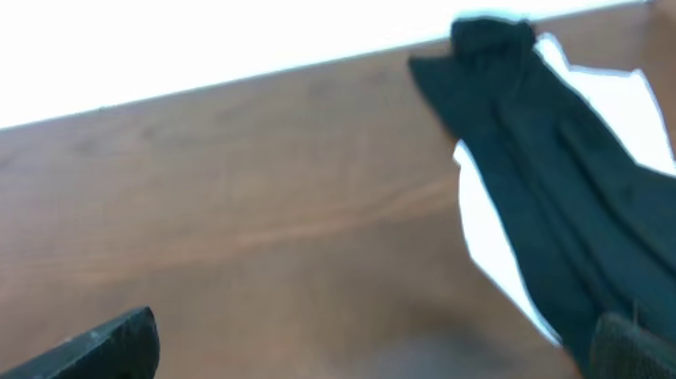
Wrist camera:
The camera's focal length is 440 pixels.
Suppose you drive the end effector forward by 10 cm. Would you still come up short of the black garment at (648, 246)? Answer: yes
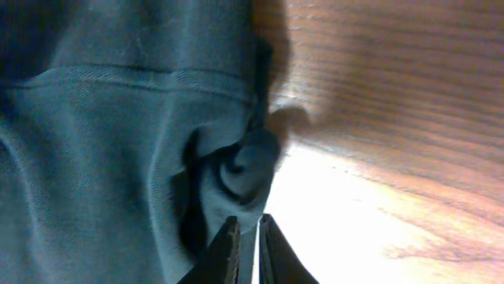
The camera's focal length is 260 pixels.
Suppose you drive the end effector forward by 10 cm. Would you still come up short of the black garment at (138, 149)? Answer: no
